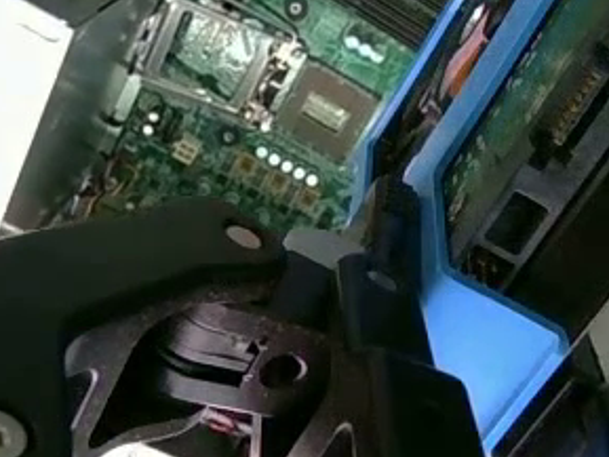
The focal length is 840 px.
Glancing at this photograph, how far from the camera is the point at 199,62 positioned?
0.433m

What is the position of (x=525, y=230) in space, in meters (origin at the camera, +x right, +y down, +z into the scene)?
(0.037, 0.000, 0.137)

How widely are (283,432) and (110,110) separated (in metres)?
0.362

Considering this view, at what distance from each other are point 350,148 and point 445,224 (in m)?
0.297

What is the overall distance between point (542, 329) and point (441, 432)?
0.169 ft

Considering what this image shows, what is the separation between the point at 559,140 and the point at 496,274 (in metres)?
0.025

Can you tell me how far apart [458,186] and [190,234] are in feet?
0.222

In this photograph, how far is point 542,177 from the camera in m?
0.134

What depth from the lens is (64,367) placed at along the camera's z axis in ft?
0.263

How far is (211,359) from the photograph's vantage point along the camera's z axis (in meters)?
0.107

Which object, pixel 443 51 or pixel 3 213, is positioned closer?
pixel 443 51

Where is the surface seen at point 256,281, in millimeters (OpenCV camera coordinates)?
(-6, 7, 107)

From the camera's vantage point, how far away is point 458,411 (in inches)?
3.59

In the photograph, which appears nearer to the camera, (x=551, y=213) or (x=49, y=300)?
(x=49, y=300)

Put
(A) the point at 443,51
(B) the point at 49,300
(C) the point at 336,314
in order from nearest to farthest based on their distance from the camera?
(B) the point at 49,300 < (C) the point at 336,314 < (A) the point at 443,51

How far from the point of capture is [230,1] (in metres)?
0.411

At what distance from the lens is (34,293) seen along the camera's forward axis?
0.087 meters

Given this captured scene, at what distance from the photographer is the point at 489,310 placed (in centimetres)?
13.2

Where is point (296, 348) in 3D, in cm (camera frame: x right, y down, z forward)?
(-0.1, 1.6, 10.9)

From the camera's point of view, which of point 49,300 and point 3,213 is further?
point 3,213

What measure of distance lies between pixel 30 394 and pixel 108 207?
403 mm

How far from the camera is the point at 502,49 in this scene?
0.525ft

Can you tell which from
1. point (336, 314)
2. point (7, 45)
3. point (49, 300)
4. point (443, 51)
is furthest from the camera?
point (7, 45)
